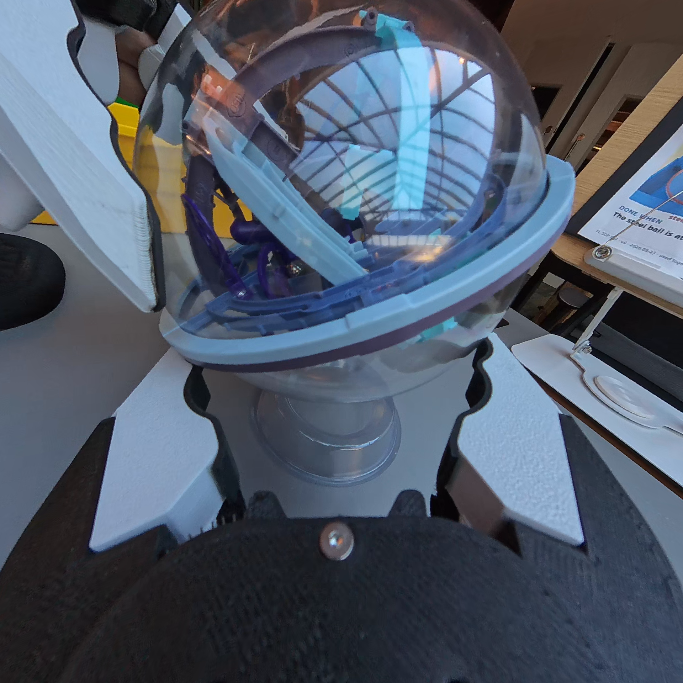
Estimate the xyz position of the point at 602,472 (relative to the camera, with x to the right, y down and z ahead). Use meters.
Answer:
(0.059, 0.030, 0.065)

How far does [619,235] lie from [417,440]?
0.878ft

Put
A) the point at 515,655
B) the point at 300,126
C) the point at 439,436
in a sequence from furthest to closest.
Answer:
the point at 439,436 > the point at 300,126 > the point at 515,655

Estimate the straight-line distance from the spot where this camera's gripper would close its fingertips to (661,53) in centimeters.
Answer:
508.2

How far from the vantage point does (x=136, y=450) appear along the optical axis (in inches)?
2.77

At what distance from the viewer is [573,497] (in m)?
0.060

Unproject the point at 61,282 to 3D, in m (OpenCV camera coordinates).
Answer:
(-0.228, -0.048, 0.233)

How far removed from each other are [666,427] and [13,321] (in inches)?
23.92

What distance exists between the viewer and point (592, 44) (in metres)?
3.225

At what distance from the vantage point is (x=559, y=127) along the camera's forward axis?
355.2cm

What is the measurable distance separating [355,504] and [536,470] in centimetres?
12.7

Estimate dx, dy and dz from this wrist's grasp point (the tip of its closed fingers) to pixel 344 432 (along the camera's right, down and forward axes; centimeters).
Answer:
(0.4, 7.4, 4.1)

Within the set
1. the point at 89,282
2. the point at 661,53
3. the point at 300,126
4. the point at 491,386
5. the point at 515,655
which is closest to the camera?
the point at 515,655

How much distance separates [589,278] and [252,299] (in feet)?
5.545

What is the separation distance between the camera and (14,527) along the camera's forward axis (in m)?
0.121

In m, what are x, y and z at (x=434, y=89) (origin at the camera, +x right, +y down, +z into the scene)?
(0.022, -0.059, 0.067)

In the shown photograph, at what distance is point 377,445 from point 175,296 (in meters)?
0.164

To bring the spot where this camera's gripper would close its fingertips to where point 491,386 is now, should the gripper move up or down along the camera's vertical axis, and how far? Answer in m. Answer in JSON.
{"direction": "down", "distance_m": 0.027}

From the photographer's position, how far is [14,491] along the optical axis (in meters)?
0.130

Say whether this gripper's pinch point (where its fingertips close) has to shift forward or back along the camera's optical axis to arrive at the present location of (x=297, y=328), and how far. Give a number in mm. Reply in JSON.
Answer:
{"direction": "back", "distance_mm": 81}

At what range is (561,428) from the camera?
0.248ft

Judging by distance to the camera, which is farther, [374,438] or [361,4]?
[374,438]

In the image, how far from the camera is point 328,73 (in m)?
0.067

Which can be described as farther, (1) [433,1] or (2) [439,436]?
(2) [439,436]

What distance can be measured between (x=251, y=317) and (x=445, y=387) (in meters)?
0.240

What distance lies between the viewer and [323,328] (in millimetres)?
63

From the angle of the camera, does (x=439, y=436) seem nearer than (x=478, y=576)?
No
